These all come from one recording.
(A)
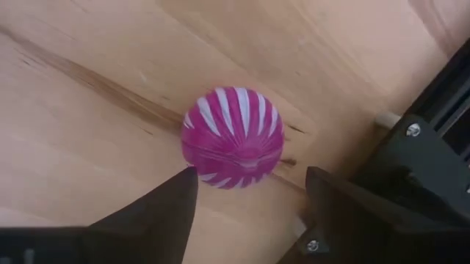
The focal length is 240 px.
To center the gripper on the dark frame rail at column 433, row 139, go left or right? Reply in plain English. Easy: right.
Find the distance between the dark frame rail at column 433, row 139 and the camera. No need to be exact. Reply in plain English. Estimated at 17 cm.
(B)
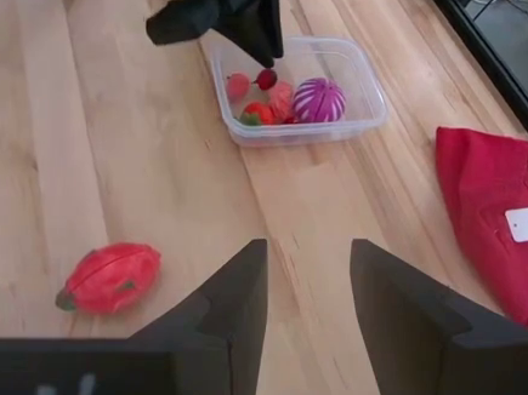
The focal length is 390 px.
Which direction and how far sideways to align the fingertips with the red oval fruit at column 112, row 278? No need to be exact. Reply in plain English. 13 cm left to line up with the red oval fruit at column 112, row 278.
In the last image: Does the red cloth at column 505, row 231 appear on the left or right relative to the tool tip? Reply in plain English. Easy: right.
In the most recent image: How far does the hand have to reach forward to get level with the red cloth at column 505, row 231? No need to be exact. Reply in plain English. Estimated 28 cm.
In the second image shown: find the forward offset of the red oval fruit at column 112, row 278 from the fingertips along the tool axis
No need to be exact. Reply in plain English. Around 14 cm to go.
